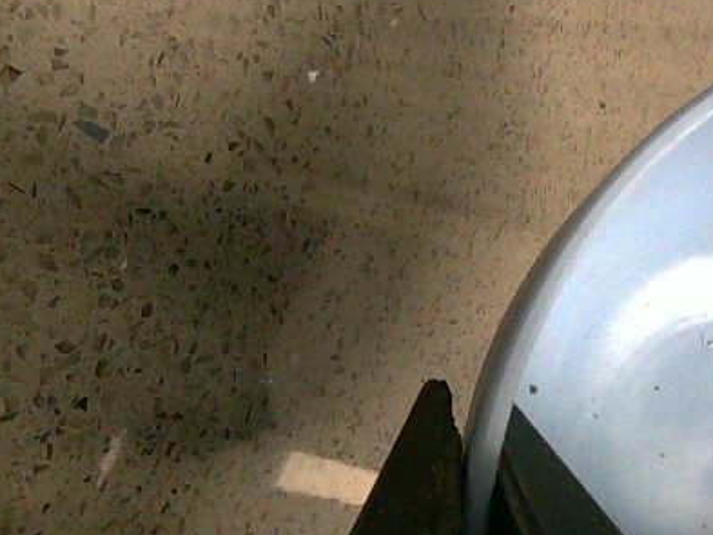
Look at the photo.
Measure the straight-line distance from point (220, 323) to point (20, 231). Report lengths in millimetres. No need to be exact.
43

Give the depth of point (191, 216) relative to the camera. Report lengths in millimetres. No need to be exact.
127

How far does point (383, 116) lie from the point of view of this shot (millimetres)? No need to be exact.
163

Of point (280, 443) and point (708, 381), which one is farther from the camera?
point (280, 443)

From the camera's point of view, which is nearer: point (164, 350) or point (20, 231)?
point (20, 231)

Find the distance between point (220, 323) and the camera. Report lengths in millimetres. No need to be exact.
136

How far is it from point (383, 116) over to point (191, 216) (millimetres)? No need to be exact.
56

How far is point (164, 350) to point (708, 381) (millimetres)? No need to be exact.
100

